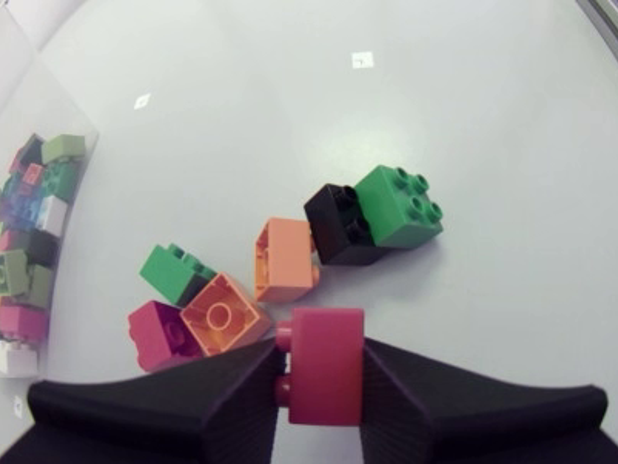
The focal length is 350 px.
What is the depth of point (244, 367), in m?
0.068
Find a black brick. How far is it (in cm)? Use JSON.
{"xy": [335, 221], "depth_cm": 14.7}
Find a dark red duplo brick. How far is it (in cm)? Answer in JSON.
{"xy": [330, 342], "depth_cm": 9.0}
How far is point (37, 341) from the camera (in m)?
0.196
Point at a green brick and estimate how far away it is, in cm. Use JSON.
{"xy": [173, 270], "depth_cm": 16.1}
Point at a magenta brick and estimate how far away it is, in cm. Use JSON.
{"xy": [159, 333], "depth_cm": 15.2}
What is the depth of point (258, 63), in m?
0.244
